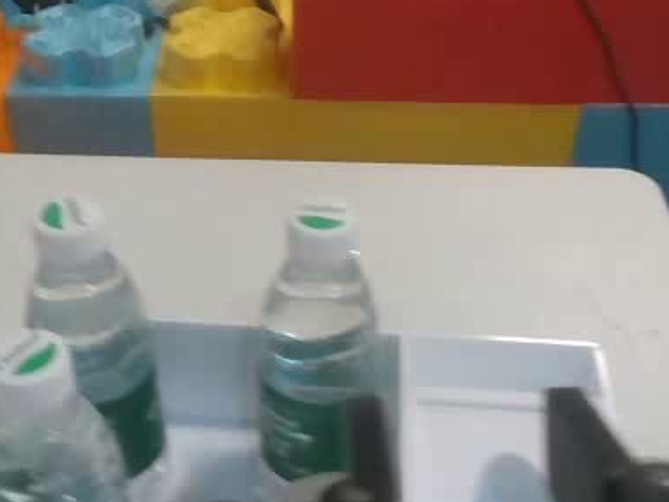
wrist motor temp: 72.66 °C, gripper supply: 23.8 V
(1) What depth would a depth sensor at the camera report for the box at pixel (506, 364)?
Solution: 59.3 centimetres.
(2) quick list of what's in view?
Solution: bottles, tray, table, colorful blocks, black gripper fingers
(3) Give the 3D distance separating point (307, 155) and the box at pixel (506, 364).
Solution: 60.5 centimetres.
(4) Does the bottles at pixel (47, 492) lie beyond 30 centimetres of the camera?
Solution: Yes.
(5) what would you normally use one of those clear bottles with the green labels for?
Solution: It's normally used to hold drinking water.
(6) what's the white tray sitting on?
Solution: The tray is on a white tabletop.
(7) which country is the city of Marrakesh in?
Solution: Marrakesh is in Morocco.
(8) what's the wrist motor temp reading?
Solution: 72.66 °C
